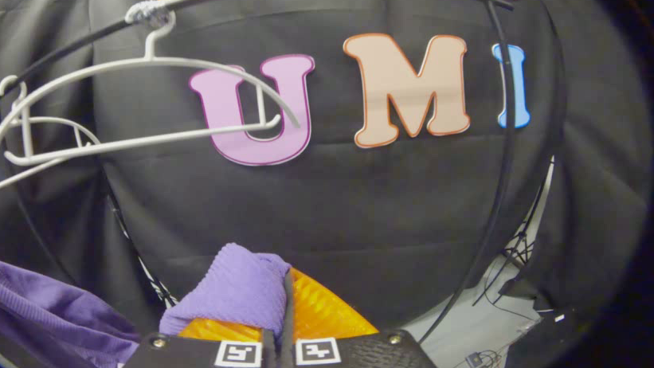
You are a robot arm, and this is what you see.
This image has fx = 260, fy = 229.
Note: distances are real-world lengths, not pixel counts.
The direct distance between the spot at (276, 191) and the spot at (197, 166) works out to 21.4cm.
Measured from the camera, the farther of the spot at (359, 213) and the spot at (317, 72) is the spot at (359, 213).
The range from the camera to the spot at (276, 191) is 62.9cm.
